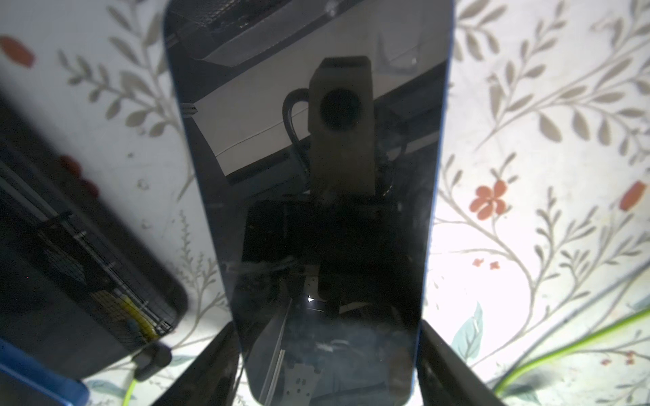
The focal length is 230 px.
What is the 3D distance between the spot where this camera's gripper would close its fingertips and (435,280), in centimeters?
4.9

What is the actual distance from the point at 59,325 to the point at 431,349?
14.6cm

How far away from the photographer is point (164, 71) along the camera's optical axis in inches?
2.60

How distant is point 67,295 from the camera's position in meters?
0.09

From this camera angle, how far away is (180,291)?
0.305 ft

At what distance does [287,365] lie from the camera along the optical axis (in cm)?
8.4

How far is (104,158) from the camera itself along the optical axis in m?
0.07

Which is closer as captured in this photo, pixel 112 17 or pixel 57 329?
pixel 112 17

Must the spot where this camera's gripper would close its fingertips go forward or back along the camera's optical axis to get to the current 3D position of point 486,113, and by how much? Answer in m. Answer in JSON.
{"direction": "back", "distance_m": 0.027}

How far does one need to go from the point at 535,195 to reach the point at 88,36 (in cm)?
14.4

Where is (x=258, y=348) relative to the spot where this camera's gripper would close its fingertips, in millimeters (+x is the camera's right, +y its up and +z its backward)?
(-24, 1, 12)

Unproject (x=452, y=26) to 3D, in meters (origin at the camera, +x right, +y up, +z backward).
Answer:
(0.035, 0.045, -0.061)

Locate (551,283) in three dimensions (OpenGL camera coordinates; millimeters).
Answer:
(89, -29, -89)

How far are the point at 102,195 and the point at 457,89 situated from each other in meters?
0.12

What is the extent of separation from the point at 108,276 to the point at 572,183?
0.546 feet

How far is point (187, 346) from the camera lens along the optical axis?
10.3 cm

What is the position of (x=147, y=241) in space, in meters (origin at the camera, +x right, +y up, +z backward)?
(-0.066, -0.014, -0.085)

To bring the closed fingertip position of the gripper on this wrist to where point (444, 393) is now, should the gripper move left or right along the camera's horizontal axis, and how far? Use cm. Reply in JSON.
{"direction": "right", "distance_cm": 3.8}

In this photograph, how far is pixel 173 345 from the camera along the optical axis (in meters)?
0.10

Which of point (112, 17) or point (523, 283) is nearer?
point (112, 17)

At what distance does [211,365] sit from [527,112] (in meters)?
0.12

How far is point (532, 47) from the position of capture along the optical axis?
0.06 metres

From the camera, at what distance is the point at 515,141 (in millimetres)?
71

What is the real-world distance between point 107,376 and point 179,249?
3.32 inches
